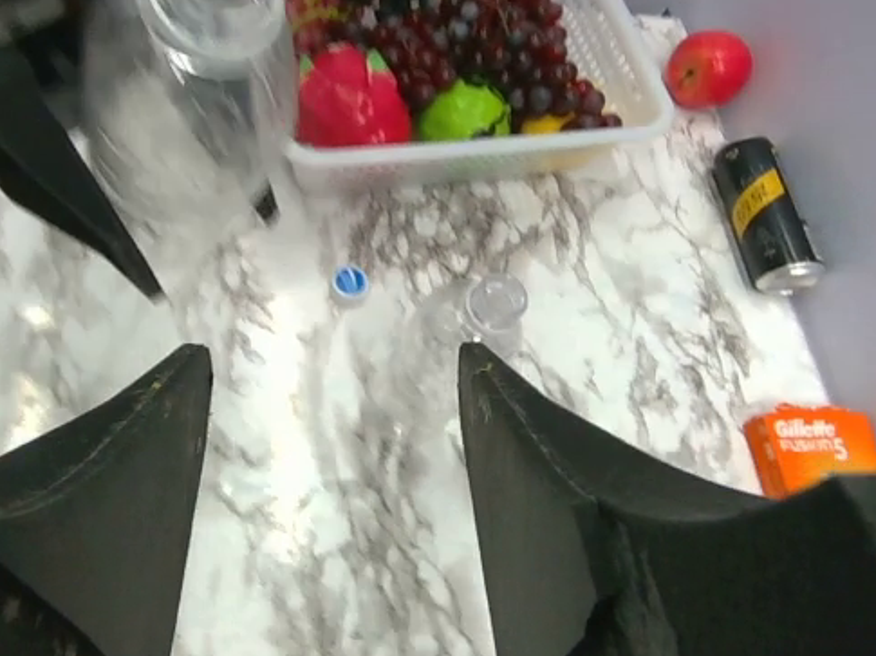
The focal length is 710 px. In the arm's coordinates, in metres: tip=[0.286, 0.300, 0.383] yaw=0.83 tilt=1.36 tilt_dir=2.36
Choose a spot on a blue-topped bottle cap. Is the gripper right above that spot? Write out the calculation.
Blue-topped bottle cap: pixel (351, 282)
Going straight down, the gripper lands at: (233, 554)
Offset right in the image ≈ 0.076 m
Offset up in the image ≈ 0.203 m
Image right, in the arm's axes = (cos(yaw), sin(yaw)) = (cos(0.83), sin(0.83)) = (0.675, 0.738)
Image up, in the arm's axes = (-sin(yaw), cos(yaw)) = (-0.738, 0.675)
Move = offset right · image right + offset up · image up = 0.076 · (0.675, 0.738) + 0.203 · (-0.738, 0.675) = (-0.099, 0.193) m
Goal = tip + move = (0.286, 0.300) + (-0.099, 0.193) = (0.187, 0.493) m
Distance to move = √((-0.099)² + 0.193²) = 0.217 m
Lined up (within 0.02 m)? 0.217 ≥ 0.02, so no
